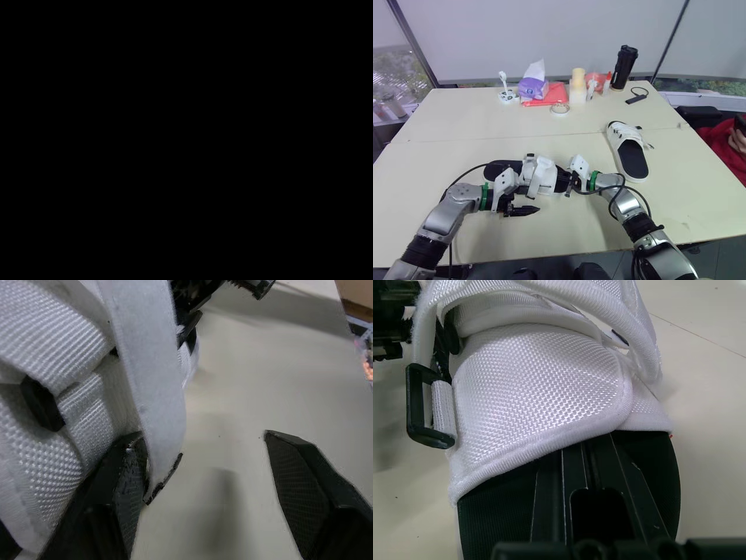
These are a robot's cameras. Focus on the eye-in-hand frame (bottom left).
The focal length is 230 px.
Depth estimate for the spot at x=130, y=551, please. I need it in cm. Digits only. 7.1
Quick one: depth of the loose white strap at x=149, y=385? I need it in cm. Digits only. 6.5
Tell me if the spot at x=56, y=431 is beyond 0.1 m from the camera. no
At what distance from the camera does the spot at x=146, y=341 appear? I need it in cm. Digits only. 6.1
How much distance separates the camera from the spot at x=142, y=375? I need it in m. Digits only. 0.062
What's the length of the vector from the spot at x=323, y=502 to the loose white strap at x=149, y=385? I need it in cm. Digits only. 5.7
